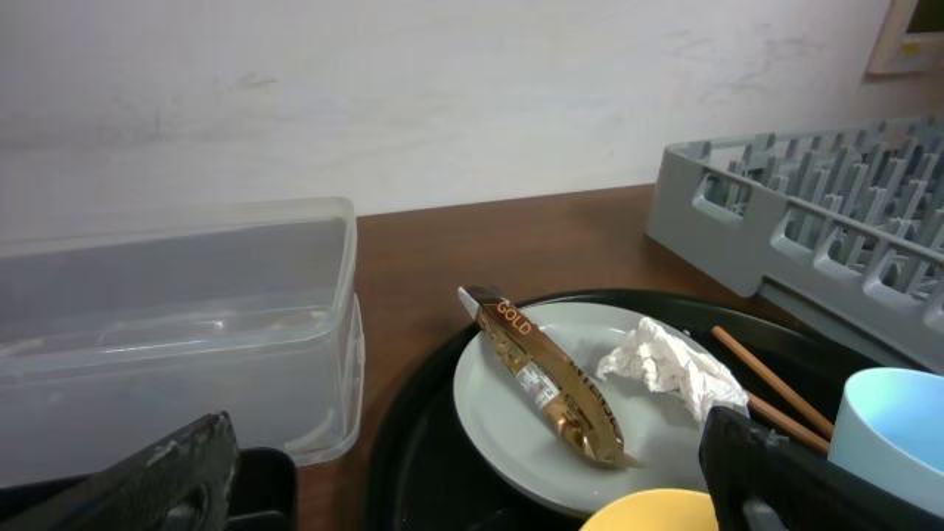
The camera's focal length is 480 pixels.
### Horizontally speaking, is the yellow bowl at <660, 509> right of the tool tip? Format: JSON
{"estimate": true}

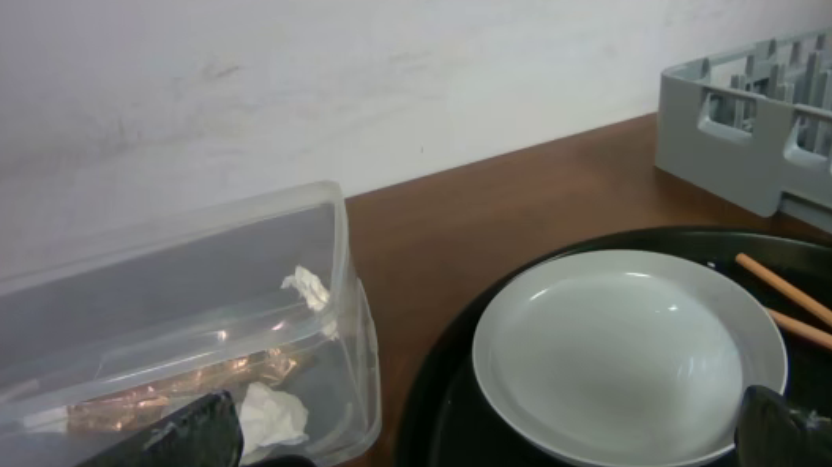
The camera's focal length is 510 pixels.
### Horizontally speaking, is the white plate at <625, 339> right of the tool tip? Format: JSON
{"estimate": true}

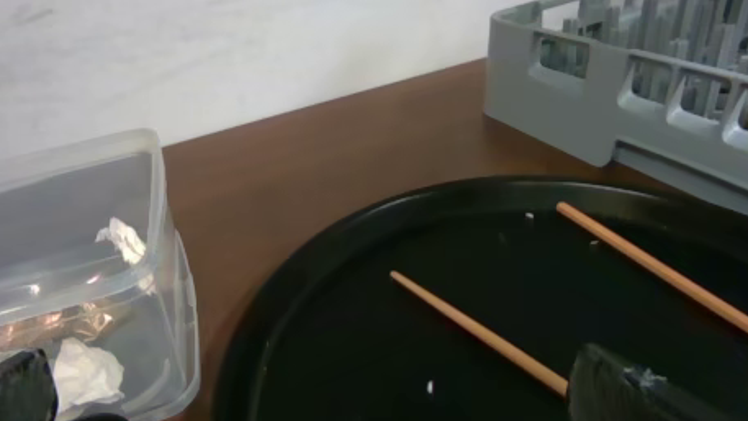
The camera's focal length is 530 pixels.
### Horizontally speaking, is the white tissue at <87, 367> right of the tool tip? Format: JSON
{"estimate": false}

